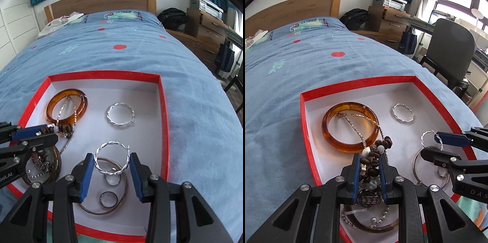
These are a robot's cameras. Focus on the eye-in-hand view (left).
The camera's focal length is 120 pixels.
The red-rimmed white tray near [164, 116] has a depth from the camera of 120 millimetres.
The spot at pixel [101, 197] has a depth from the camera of 106 millimetres.
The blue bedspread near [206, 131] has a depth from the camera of 139 millimetres.
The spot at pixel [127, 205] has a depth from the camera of 100 millimetres.
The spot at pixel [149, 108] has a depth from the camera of 166 millimetres.
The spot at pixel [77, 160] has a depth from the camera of 131 millimetres.
